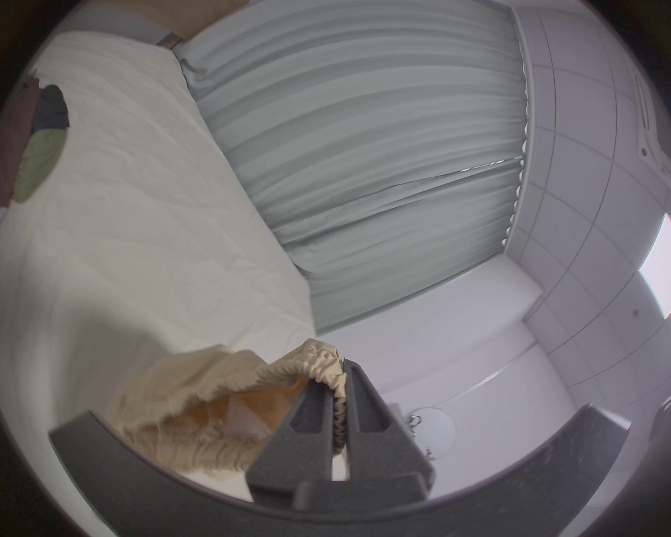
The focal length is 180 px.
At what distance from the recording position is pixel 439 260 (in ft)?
5.841

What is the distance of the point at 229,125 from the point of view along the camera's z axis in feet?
2.484

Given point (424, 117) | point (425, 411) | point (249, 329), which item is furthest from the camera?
point (425, 411)

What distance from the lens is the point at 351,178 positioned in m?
1.131

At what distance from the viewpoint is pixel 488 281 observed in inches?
73.89

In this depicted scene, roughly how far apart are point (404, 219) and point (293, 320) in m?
1.124

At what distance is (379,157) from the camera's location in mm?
1059

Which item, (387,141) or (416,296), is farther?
(416,296)

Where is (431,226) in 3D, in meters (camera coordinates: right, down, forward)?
(0.845, -0.376, 1.465)

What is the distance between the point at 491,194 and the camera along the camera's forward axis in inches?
53.33

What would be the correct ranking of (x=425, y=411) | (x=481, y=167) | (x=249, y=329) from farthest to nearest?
(x=425, y=411) → (x=481, y=167) → (x=249, y=329)

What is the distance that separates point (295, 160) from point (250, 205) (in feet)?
1.274

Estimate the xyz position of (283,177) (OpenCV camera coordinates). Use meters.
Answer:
(-0.322, -0.571, 1.035)

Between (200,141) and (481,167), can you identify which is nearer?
(200,141)

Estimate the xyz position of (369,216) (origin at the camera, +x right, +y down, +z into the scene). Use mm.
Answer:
(260, -404, 1346)

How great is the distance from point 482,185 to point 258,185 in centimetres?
184.8

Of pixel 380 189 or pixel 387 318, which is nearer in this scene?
pixel 380 189

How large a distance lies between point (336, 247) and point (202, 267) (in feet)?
3.494

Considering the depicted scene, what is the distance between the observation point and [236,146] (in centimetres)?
86.3

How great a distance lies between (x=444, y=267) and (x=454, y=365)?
1227mm

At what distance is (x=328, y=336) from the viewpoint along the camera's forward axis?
2106mm

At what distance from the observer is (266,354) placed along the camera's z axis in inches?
23.86

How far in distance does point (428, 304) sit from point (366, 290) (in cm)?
83.3
